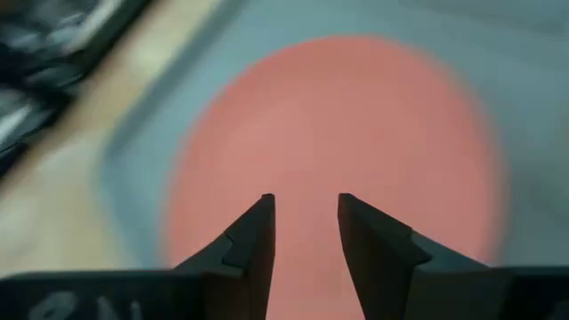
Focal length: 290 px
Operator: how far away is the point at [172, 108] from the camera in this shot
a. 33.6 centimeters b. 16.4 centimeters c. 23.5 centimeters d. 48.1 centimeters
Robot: a.
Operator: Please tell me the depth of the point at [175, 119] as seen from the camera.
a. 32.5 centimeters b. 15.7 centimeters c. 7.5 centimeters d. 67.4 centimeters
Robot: a.
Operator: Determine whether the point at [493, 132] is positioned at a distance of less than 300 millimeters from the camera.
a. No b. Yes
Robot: b.
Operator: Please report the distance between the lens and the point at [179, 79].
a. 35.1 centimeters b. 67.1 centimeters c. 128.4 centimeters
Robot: a.
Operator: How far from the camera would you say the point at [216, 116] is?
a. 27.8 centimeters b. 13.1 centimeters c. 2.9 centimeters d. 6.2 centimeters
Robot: a.
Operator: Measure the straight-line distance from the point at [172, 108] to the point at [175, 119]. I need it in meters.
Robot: 0.020 meters
